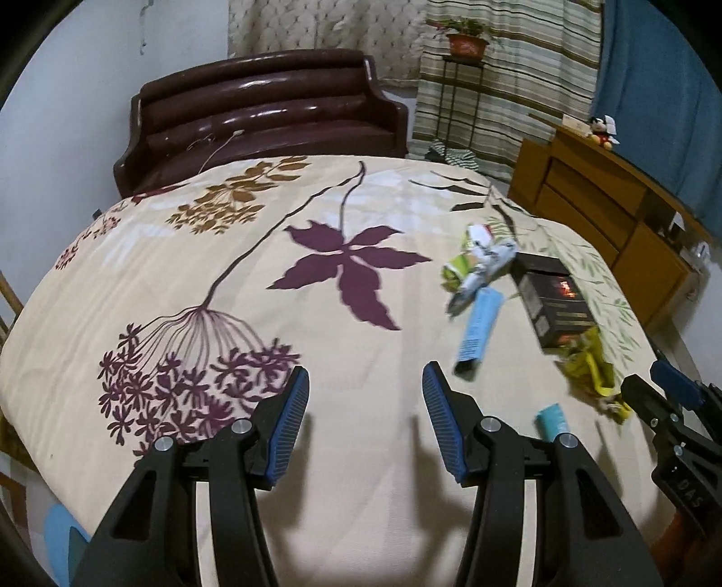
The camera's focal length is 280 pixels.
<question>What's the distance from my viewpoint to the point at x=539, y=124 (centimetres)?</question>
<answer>Approximately 144.6 centimetres.</answer>
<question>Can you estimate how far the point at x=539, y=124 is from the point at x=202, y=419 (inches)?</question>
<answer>Approximately 93.8 inches.</answer>
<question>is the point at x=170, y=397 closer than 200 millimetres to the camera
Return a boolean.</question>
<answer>True</answer>
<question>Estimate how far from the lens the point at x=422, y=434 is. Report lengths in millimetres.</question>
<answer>Approximately 134 millimetres.</answer>
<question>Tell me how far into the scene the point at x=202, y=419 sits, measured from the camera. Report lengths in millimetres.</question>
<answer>Approximately 127 millimetres.</answer>
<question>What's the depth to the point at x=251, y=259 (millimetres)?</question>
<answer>Approximately 223 millimetres.</answer>
